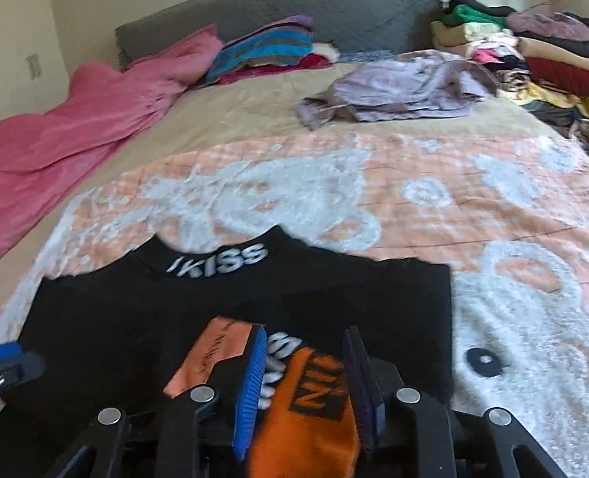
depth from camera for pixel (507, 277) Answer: ~22.1 centimetres
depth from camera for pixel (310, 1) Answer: ~143.8 centimetres
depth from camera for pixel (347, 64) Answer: ~135.9 centimetres
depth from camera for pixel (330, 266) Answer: ~24.8 centimetres
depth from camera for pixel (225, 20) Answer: ~154.1 centimetres
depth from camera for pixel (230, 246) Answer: ~27.3 centimetres
